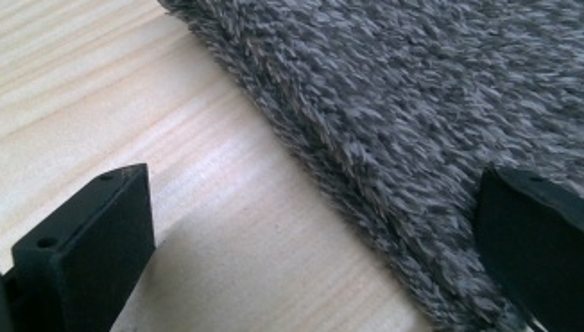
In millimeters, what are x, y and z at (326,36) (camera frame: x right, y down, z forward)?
(9, -34, 104)

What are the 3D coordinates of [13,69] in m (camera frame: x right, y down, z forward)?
(-0.096, -0.033, 0.129)

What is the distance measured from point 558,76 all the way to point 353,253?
71mm

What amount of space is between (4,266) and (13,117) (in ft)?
0.160

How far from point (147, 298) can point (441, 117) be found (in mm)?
87

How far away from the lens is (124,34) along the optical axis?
0.137 m

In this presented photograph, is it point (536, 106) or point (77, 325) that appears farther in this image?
point (536, 106)

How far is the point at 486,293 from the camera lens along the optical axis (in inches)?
3.22

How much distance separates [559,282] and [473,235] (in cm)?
2.1

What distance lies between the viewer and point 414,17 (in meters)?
0.113

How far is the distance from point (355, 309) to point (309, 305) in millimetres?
12

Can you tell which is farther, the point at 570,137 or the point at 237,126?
the point at 237,126

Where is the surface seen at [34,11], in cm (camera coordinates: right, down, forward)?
(-9.7, -5.8, 14.2)

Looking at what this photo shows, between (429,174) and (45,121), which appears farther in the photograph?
(45,121)

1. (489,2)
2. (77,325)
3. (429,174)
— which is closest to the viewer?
(77,325)

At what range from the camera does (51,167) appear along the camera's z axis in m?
0.113

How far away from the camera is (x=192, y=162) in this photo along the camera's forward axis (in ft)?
0.376

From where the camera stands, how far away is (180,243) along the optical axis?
0.104 meters

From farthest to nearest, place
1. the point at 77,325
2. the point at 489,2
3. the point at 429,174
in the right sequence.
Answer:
1. the point at 489,2
2. the point at 429,174
3. the point at 77,325

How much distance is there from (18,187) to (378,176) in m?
0.102

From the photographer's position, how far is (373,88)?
0.100 m

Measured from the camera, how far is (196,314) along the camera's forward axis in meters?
0.096

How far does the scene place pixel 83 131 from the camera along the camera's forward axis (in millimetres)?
119
